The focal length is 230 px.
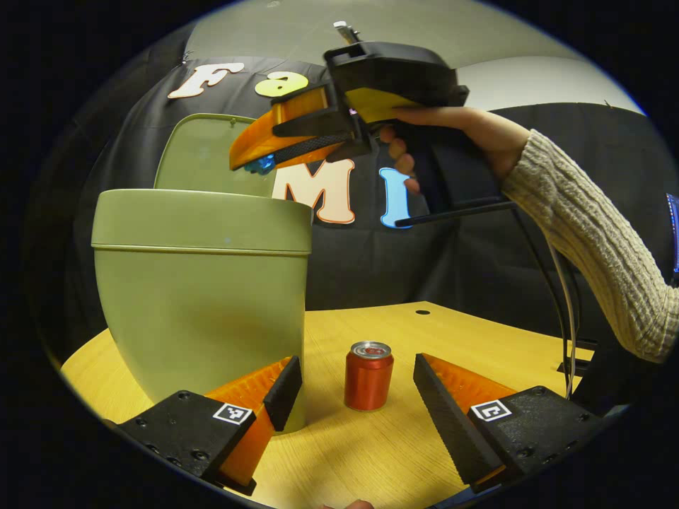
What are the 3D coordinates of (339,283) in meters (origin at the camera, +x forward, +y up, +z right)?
(0.800, -0.116, 0.001)

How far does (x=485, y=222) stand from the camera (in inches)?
33.44

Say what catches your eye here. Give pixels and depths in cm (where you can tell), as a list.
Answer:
- paper [259,165]
- red pop can [368,376]: 21.7 cm
- olive-green bin [203,304]: 12.3 cm
- wooden table [472,336]: 50.0 cm

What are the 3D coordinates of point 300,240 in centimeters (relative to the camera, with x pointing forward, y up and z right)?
(14.7, 1.0, -2.6)

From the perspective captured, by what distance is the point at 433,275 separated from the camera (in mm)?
973

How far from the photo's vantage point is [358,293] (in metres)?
0.835

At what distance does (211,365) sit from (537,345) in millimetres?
655

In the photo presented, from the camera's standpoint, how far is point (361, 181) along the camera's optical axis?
0.815 m

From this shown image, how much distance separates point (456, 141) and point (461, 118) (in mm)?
21

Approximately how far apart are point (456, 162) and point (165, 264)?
199 millimetres

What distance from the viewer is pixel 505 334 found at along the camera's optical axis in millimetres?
481

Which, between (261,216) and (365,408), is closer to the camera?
(261,216)

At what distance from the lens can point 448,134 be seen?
126mm

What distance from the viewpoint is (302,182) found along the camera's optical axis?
0.721 metres

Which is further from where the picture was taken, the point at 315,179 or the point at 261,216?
the point at 315,179

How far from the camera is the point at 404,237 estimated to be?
89.6cm

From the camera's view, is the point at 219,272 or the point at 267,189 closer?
the point at 219,272

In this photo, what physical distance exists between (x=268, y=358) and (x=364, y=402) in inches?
6.25
